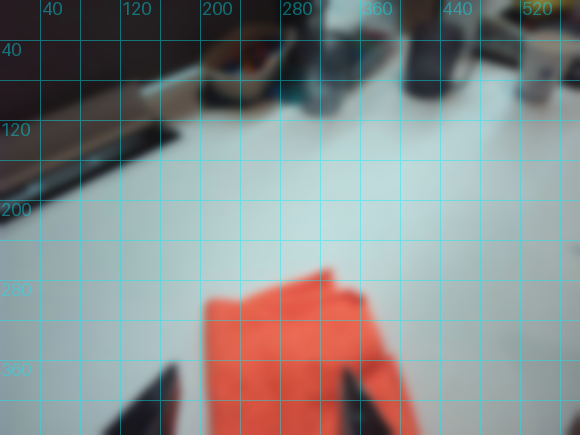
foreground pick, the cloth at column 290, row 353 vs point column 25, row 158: the cloth at column 290, row 353
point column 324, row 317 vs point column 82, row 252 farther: point column 82, row 252
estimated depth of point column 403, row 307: 0.401 m
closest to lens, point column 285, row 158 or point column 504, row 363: point column 504, row 363
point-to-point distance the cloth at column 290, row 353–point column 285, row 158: 0.290 m
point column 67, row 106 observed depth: 0.584 m
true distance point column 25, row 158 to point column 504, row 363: 0.605 m
